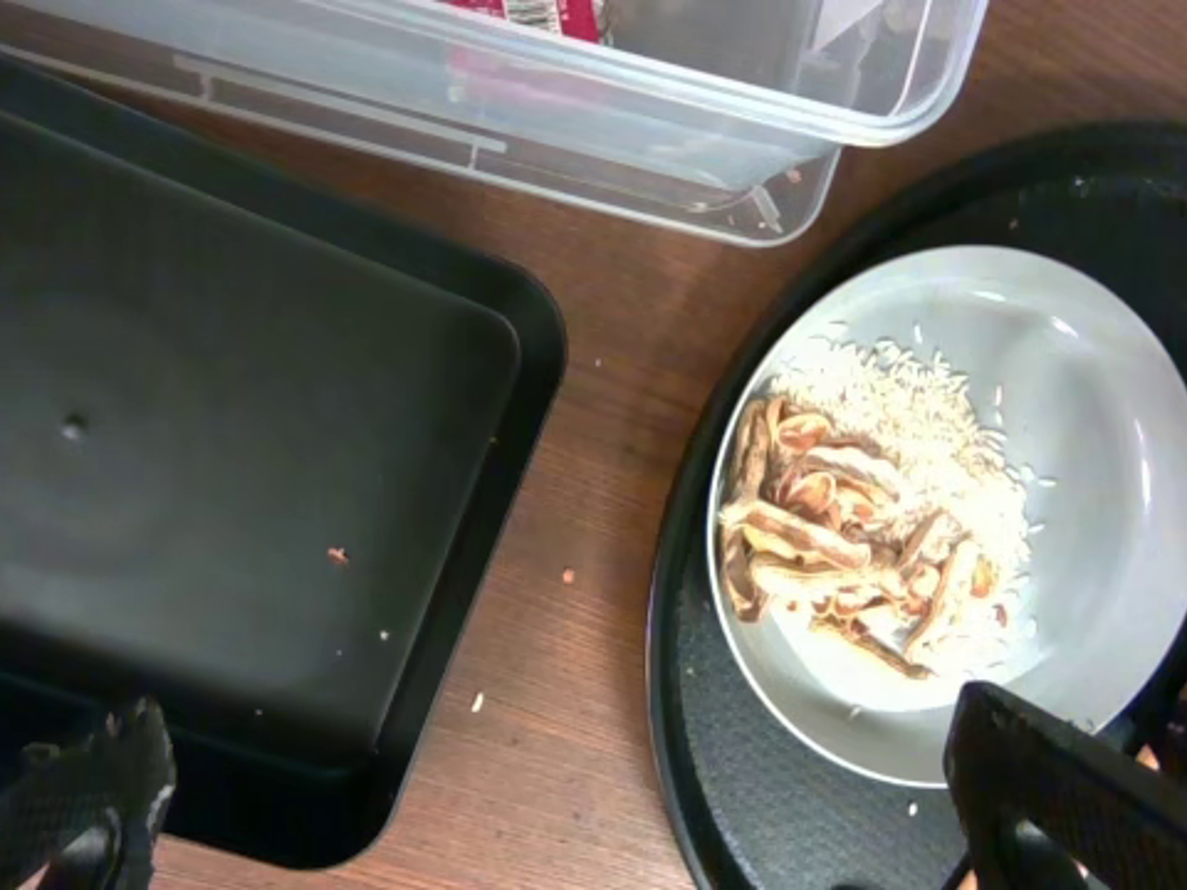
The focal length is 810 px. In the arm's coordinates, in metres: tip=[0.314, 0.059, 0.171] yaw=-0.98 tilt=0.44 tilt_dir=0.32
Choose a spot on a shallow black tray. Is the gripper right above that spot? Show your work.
Shallow black tray: at (149, 374)
Spot straight below the gripper: (499, 534)
Error right in the picture ≈ -0.112 m
Error up in the picture ≈ 0.050 m
Picture right, in the arm's axes = (cos(yaw), sin(yaw)) = (cos(-0.98), sin(-0.98)) = (0.557, -0.830)
Picture up, in the arm's axes = (-sin(yaw), cos(yaw)) = (0.830, 0.557)
Move = error right × picture right + error up × picture up = -0.112 × (0.557, -0.830) + 0.050 × (0.830, 0.557) = (-0.021, 0.121) m
Goal = tip + move = (0.314, 0.059) + (-0.021, 0.121) = (0.293, 0.180) m
Distance to move = √((-0.021)² + 0.121²) = 0.123 m
Lined up (within 0.02 m)? 0.123 ≥ 0.02, so no
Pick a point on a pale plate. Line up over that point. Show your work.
Pale plate: at (1027, 325)
Spot straight below the gripper: (499, 534)
Error right in the picture ≈ 0.190 m
Error up in the picture ≈ 0.073 m
Picture right, in the arm's axes = (cos(yaw), sin(yaw)) = (cos(-0.98), sin(-0.98)) = (0.557, -0.830)
Picture up, in the arm's axes = (-sin(yaw), cos(yaw)) = (0.830, 0.557)
Move = error right × picture right + error up × picture up = 0.190 × (0.557, -0.830) + 0.073 × (0.830, 0.557) = (0.166, -0.117) m
Goal = tip + move = (0.314, 0.059) + (0.166, -0.117) = (0.480, -0.058) m
Distance to move = √(0.166² + (-0.117)²) = 0.203 m
Lined up to begin with (within 0.02 m)? 0.203 ≥ 0.02, so no
